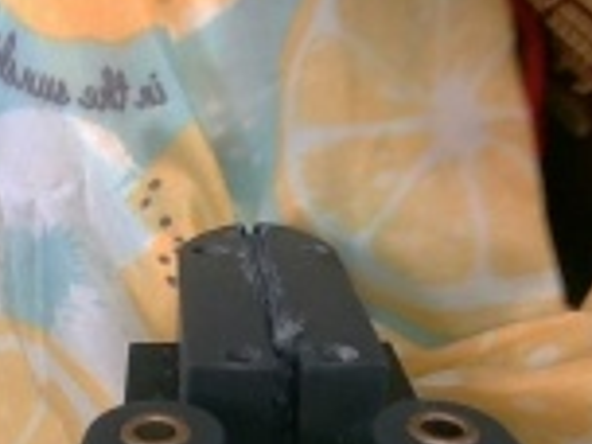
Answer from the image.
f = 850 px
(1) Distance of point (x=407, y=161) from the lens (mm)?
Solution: I'd say 114 millimeters.
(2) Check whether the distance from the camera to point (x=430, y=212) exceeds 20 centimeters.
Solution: no
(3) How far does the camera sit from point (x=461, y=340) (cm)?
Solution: I'd say 10.2 centimeters.
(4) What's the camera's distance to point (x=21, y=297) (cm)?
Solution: 12.1 centimeters, roughly.
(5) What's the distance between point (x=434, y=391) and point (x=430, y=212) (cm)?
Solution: Close to 2.2 centimeters.
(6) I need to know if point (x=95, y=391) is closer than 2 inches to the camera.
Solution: no
